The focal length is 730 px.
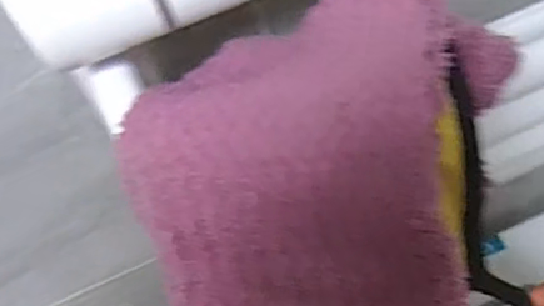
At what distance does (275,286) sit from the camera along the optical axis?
10.37 inches

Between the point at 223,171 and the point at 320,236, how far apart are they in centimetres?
4.1

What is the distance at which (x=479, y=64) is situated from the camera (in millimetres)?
265

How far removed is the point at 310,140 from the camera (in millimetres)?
253

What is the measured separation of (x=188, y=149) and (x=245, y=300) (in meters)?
0.06

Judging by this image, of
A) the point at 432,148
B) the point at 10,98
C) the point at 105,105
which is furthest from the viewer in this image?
the point at 10,98

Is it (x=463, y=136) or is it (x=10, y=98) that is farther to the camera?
(x=10, y=98)

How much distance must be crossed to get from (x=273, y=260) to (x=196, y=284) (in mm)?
28

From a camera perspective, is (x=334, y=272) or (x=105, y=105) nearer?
(x=334, y=272)

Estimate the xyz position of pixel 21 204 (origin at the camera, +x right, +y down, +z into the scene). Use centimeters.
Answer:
(-16.4, 3.5, 50.6)

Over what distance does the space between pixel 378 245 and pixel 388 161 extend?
3.3 centimetres

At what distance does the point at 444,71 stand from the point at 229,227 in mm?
94

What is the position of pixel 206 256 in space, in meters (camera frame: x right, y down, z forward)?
(-0.023, 0.037, 0.260)

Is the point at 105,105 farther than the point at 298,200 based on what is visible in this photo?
Yes

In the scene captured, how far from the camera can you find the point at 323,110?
255 mm

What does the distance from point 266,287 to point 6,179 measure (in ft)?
0.88

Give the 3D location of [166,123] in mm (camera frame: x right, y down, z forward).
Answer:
(-37, -11, 273)

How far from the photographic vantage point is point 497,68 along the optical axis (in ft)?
0.87

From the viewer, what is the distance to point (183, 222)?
0.26 meters

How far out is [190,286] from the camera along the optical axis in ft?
0.86

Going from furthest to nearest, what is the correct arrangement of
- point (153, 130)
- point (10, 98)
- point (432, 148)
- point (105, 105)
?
point (10, 98)
point (105, 105)
point (153, 130)
point (432, 148)

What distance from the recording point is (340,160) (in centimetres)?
25.0

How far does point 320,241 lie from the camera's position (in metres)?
0.26
